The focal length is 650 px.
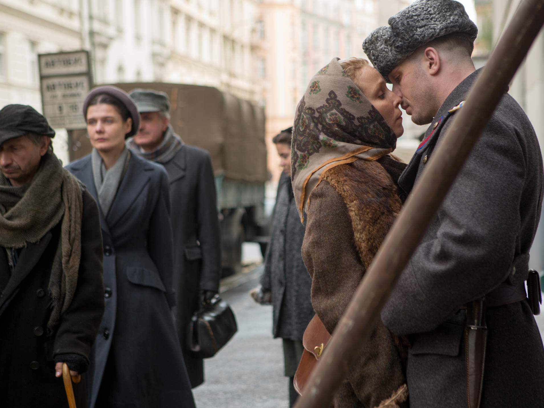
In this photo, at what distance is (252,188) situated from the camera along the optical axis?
12965 millimetres

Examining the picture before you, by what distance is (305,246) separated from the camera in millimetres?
1853

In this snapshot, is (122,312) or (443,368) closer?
(443,368)

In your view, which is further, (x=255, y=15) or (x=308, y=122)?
(x=255, y=15)

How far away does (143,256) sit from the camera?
3580 millimetres

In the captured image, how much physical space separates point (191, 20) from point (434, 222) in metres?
42.0

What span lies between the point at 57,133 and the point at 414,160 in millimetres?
21491

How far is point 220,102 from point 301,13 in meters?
66.7

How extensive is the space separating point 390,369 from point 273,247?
9.25 ft

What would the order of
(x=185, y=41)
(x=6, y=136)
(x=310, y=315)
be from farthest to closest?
(x=185, y=41), (x=310, y=315), (x=6, y=136)

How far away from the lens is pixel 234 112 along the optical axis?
38.5 ft

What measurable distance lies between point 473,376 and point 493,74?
861 mm

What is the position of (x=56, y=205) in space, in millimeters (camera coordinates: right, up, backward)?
(-930, -8, -2798)

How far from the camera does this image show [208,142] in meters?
10.8

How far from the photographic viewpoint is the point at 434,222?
1.66 metres

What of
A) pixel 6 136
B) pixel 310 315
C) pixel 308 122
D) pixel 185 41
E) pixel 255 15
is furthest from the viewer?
pixel 255 15

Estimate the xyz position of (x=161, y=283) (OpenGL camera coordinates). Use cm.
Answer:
(-61, -44, -361)

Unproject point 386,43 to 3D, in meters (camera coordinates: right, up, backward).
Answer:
(0.33, 0.47, -1.88)

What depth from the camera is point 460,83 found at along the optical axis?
1.78m

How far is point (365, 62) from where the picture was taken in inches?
78.7

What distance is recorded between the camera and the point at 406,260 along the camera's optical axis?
1.03m

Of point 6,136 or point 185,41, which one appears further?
point 185,41

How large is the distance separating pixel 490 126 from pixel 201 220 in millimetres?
3202
